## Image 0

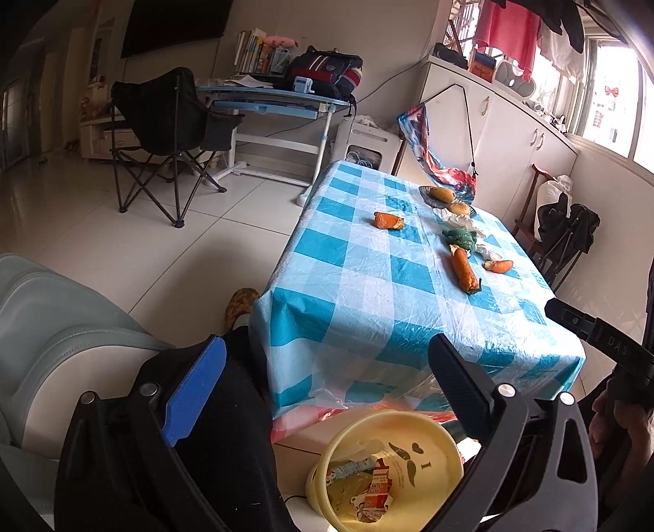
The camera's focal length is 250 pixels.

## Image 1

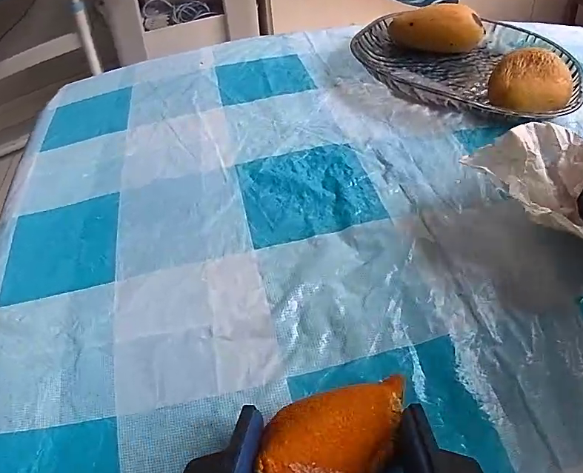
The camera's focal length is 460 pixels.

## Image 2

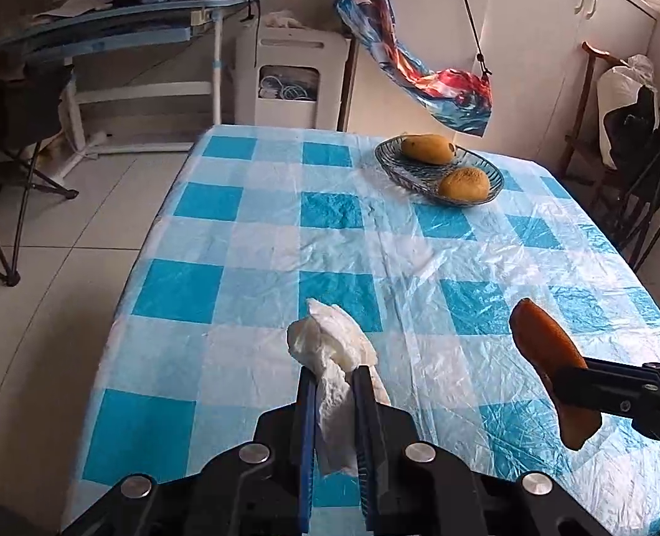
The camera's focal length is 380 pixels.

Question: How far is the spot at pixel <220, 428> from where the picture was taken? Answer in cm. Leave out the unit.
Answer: 17.9

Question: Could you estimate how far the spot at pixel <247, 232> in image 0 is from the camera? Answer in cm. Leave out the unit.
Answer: 102.8

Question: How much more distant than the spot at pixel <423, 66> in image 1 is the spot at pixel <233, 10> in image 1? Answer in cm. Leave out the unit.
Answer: 74.0

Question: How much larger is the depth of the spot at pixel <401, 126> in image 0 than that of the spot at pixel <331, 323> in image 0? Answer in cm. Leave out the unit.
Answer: 91.2

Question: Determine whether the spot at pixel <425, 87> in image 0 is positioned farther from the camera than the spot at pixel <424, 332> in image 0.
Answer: Yep

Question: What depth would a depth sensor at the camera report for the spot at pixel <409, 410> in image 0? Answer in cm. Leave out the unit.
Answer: 30.9

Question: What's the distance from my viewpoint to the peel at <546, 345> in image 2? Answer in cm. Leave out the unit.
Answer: 16.0

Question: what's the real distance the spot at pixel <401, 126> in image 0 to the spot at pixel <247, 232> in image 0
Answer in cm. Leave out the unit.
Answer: 93.2

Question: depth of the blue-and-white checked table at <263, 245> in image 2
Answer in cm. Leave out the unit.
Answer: 29.4

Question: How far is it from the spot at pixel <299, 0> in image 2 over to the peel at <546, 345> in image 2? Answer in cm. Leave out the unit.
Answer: 140.3

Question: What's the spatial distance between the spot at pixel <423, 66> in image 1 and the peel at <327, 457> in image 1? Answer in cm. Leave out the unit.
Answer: 24.2

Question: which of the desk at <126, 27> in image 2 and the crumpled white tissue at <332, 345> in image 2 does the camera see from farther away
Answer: desk

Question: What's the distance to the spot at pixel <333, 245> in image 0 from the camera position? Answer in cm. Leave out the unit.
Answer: 29.5

